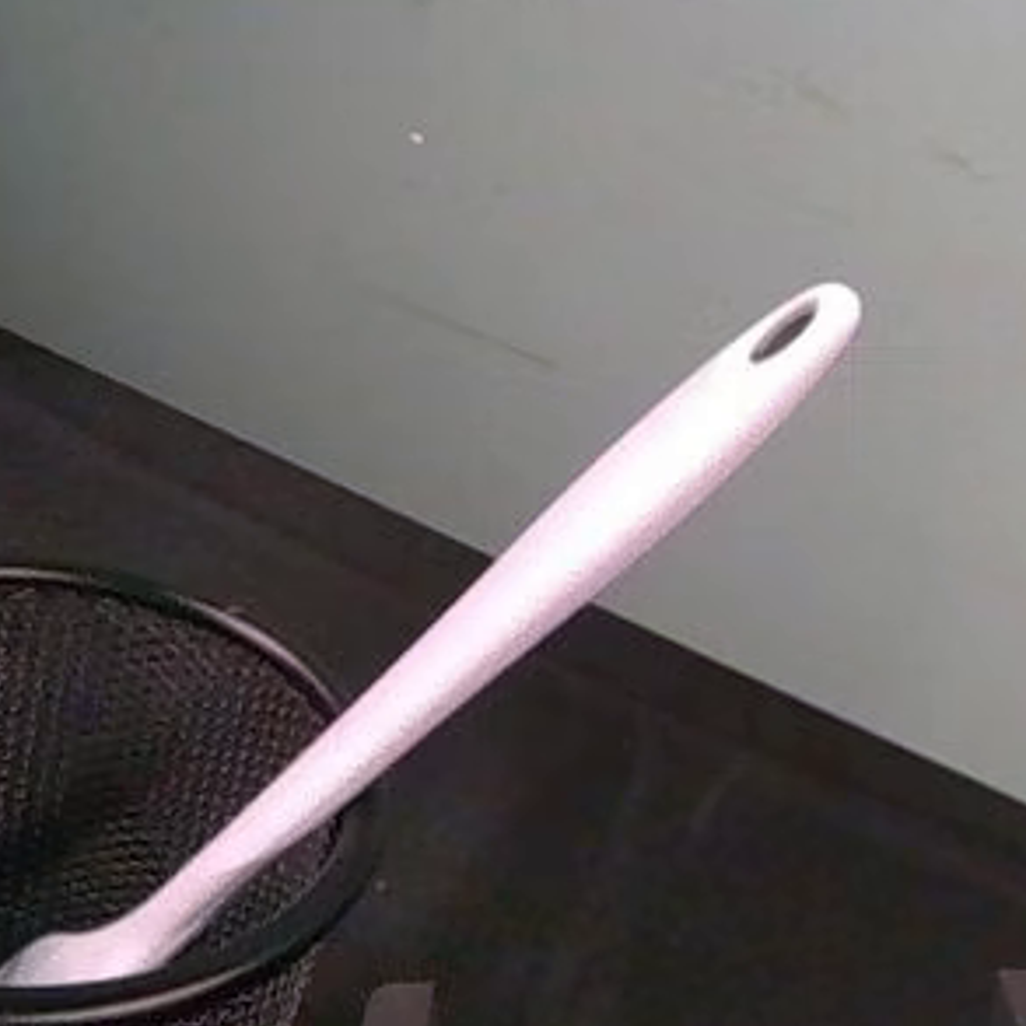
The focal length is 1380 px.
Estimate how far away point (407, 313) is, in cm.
78.5
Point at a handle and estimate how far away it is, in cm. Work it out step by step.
Pixel: (719, 414)
Opposite edges: (146, 952), (851, 291)
Span in the image = sqrt((851 - 146)^2 + (952 - 291)^2) = 966 px
Real span: about 13.1 cm
Depth = focal length * real span / span in the image = 1380 * 13.1 / 966 = 18.7 cm
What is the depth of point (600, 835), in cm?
35.0
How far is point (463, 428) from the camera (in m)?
0.801
